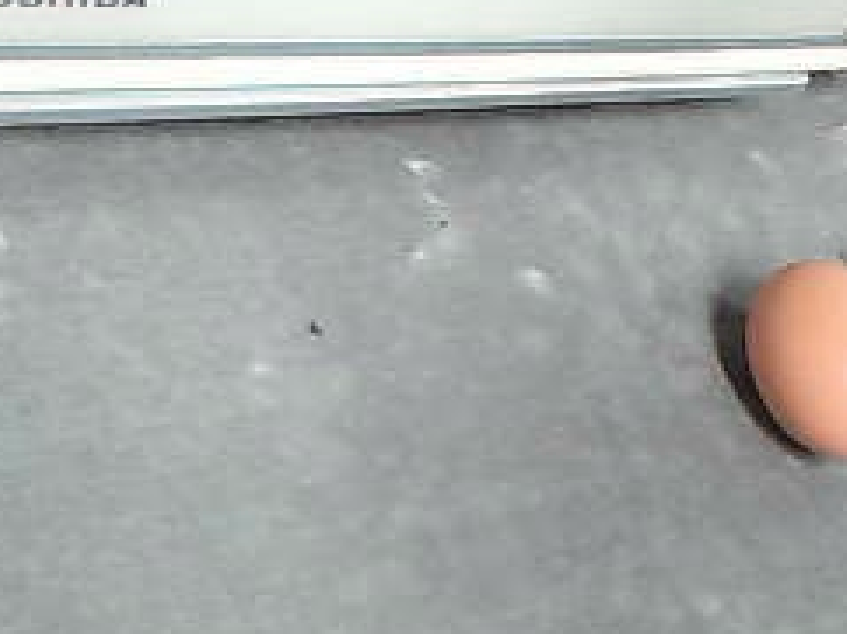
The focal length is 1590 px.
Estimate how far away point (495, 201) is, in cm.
44.8
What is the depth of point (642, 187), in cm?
47.9
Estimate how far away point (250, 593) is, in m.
0.354
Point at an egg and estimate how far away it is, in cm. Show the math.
Location: (824, 334)
Edge pixels: (831, 260), (831, 453)
Size in the image = 453 - 260 = 193 px
Real size ≈ 5.6 cm
Distance = focal length · real size / size in the image = 1590 · 5.6 / 193 = 46.1 cm
